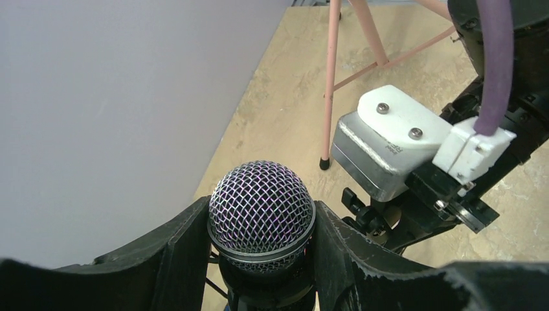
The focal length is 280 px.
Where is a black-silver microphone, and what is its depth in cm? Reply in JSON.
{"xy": [261, 203], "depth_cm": 11.4}
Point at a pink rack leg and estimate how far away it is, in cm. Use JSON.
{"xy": [328, 84], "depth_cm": 43.3}
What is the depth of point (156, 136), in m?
0.616
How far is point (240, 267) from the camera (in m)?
0.119
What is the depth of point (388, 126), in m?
0.126
